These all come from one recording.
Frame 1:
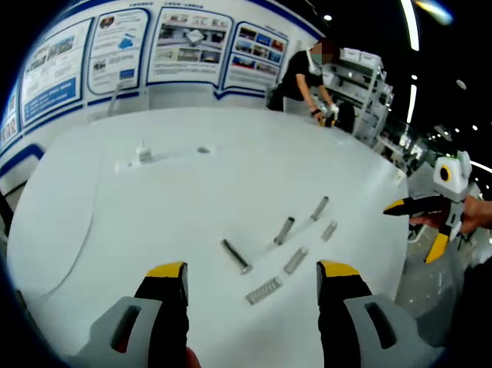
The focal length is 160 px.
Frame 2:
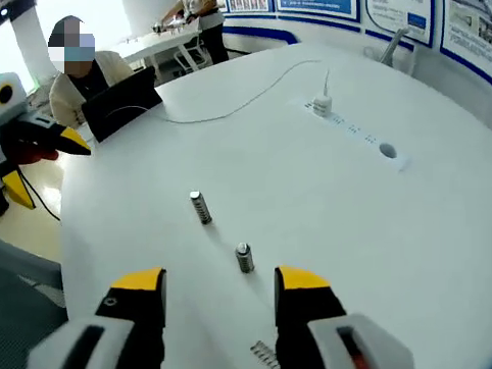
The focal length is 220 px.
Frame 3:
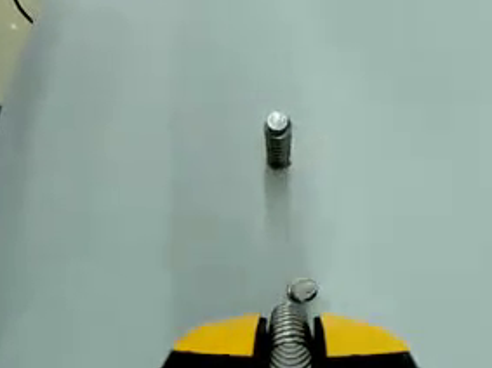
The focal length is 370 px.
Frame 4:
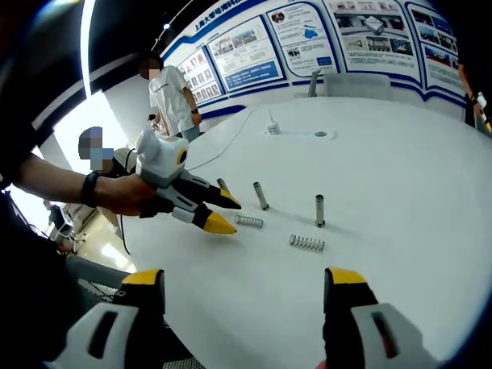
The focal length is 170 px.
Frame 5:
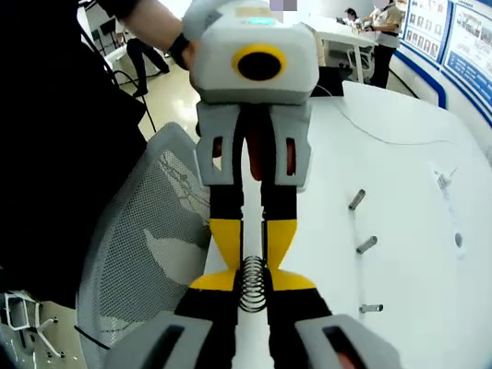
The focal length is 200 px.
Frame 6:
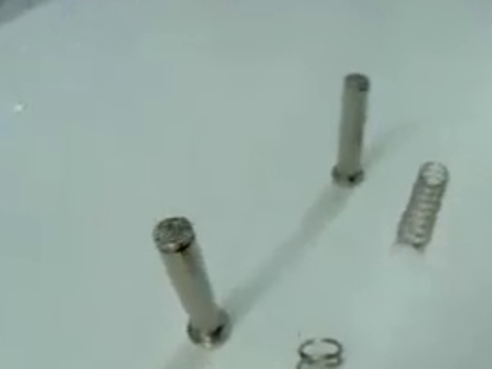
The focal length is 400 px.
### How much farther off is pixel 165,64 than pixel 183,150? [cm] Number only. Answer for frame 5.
209.7

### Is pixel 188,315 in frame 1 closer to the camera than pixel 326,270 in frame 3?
yep

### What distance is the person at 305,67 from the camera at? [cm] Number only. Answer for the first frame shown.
108.4

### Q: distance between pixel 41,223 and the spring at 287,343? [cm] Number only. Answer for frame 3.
22.7

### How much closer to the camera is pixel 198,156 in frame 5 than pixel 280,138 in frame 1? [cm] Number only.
55.4

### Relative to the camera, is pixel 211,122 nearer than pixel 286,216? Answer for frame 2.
nope

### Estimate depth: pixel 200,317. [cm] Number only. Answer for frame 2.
20.2

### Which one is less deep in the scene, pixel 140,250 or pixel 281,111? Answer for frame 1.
pixel 140,250

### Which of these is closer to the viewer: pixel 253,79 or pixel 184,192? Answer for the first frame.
pixel 184,192

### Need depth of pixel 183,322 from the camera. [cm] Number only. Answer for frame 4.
17.2

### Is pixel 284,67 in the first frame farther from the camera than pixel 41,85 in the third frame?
yep

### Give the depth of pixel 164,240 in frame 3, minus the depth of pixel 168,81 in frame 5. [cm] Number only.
-224.2

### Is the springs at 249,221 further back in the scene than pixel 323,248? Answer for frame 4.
yep

